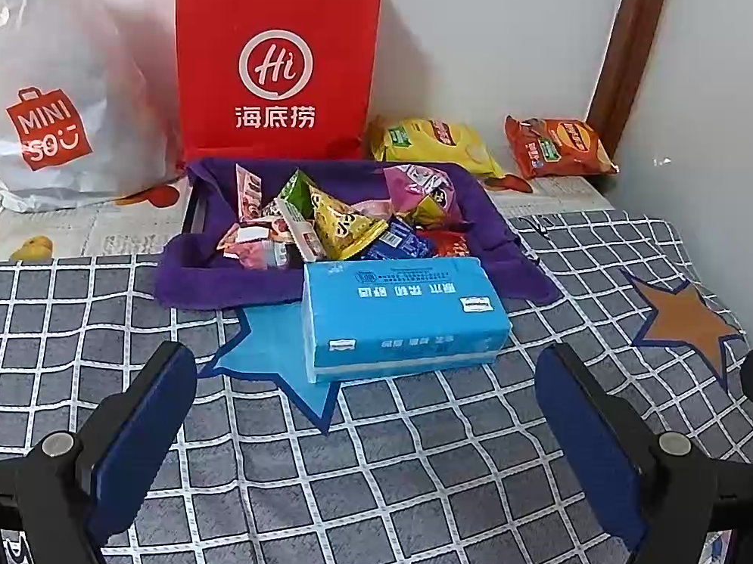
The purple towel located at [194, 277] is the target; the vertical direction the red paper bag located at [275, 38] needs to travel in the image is down.
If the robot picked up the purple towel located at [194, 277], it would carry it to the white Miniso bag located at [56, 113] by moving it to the left in the frame.
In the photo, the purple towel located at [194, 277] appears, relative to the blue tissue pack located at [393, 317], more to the left.
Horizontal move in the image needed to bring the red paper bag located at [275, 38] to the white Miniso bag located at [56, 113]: left.
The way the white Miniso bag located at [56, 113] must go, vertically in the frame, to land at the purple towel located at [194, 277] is down.
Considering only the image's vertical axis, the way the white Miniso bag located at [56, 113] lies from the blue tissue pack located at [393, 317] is up.
